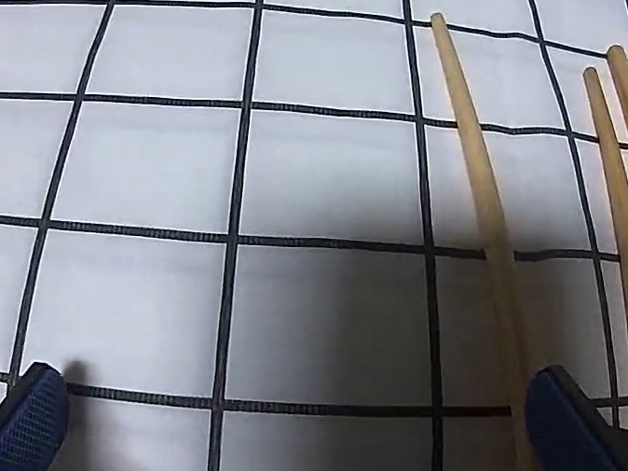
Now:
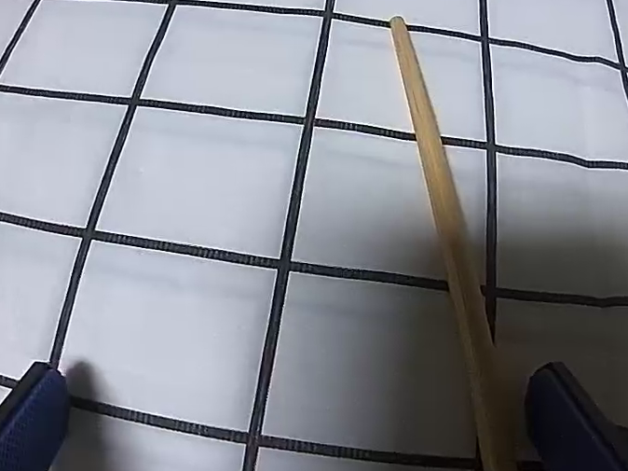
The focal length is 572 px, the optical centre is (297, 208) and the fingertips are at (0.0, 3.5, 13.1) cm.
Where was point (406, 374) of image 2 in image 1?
[356, 331]
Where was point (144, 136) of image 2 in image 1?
[91, 129]
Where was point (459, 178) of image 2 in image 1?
[392, 149]
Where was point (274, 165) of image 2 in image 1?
[216, 147]
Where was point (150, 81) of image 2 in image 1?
[93, 77]
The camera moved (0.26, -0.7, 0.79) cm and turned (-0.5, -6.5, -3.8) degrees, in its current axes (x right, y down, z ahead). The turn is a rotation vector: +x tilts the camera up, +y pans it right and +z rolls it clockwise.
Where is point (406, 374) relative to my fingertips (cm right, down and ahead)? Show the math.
Same point in image 1: (356, 331)
Lens distortion: too large to triangulate
Depth: about 11.5 cm
Right of the camera: about 2.3 cm
Down from the camera: about 3.5 cm
From the fingertips = (right, down, depth) - fingertips = (2.3, 3.5, 11.5) - (0.0, 3.5, 13.1) = (2.3, 0.0, -1.6) cm
Between the fingers? maybe
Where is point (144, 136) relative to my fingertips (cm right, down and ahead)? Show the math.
Same point in image 1: (91, 129)
Lens distortion: too large to triangulate
Depth: about 14.2 cm
Right of the camera = (x - centre x) * depth / focal length = (144 - 297) * 14.2 / 572 = -3.8 cm
Down from the camera = (y - centre y) * depth / focal length = (136 - 208) * 14.2 / 572 = -1.8 cm
From the fingertips = (right, down, depth) - fingertips = (-3.8, -1.8, 14.2) - (0.0, 3.5, 13.1) = (-3.8, -5.3, 1.1) cm
Between the fingers? no
